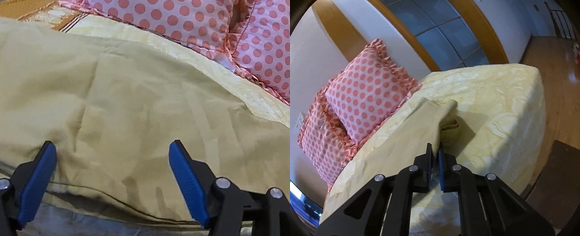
The photo places the spot at pixel (243, 37) at a depth of 0.554 metres.
From the lens, the spot at pixel (77, 148) is about 0.132 metres away.
As for the spot at pixel (109, 21) and the spot at pixel (124, 232), the farther away is the spot at pixel (109, 21).
The depth of the spot at pixel (164, 116) is 0.238 metres.
Of the spot at pixel (170, 85) and the spot at pixel (237, 27), nearest the camera position is the spot at pixel (170, 85).
As the crow flies, the spot at pixel (243, 37) to the spot at pixel (164, 116) is 0.503 metres.
